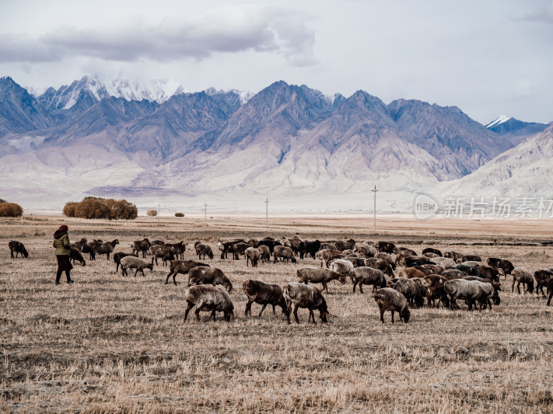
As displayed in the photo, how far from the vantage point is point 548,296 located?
22.2 meters

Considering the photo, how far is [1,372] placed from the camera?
9801 millimetres

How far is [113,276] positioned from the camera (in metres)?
23.9

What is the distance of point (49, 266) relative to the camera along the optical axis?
2718cm

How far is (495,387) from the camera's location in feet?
31.4

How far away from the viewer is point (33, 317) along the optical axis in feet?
48.0

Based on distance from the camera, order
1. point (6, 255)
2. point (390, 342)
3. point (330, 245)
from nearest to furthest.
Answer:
1. point (390, 342)
2. point (6, 255)
3. point (330, 245)

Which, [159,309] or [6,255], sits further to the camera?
[6,255]

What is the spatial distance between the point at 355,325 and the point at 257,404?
7.18 m

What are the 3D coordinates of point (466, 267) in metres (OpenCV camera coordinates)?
(8.34, 2.67, 23.86)

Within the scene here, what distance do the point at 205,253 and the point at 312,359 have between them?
24.9 m

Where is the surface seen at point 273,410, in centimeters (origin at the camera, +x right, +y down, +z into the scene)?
(-5, 316, 842)

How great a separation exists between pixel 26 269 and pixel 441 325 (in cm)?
1897

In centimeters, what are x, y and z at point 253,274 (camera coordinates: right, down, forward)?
(-109, 327, 2619)

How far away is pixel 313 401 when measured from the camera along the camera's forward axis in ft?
28.6

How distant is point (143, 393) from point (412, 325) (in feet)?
29.8

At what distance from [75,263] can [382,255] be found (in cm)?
1662

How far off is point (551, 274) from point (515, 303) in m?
3.37

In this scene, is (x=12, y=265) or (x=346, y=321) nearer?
(x=346, y=321)

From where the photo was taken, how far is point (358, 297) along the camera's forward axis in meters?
20.8

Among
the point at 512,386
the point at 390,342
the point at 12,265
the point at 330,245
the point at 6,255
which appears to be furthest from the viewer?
the point at 330,245

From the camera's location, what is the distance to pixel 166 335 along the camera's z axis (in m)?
13.3

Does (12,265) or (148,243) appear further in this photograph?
(148,243)
